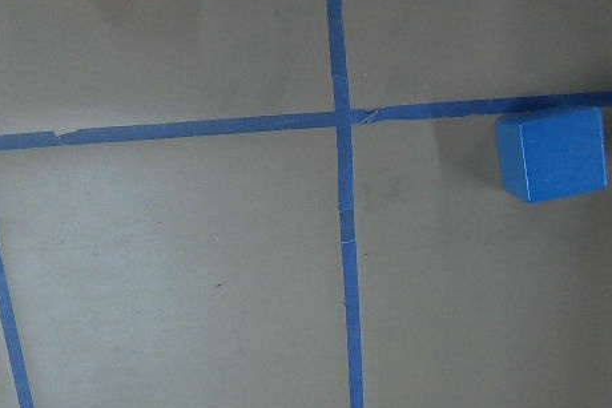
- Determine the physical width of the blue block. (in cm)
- 6.2 centimeters
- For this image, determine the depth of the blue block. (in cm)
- 36.6 centimeters
